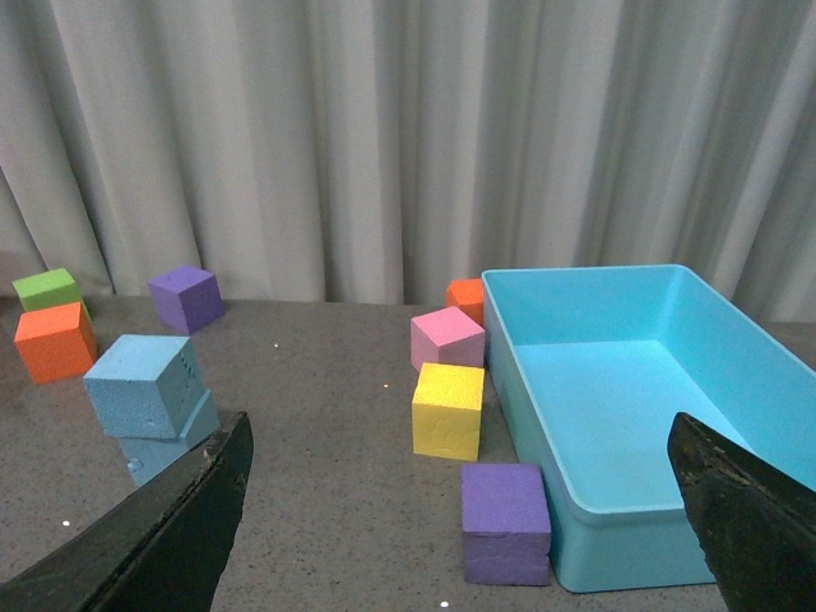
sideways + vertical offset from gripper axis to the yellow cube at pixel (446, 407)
right: 2.3 cm, down: 21.3 cm
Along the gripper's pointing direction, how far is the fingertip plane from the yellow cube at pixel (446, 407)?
25.4 cm
